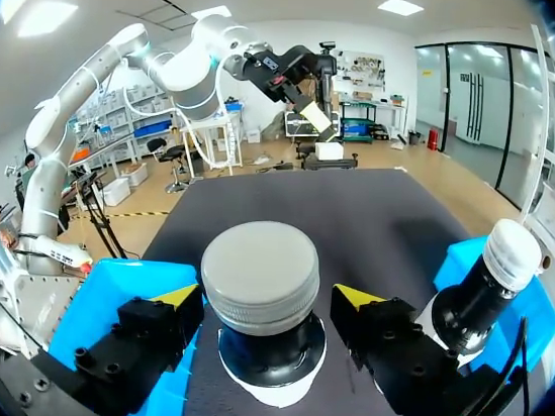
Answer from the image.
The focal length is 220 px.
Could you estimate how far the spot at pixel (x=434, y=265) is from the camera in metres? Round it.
~0.28 m

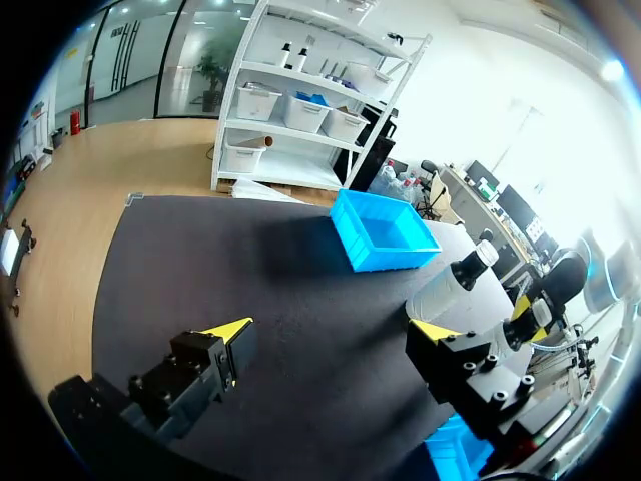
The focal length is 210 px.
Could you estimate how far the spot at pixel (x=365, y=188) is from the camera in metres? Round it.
~2.02 m

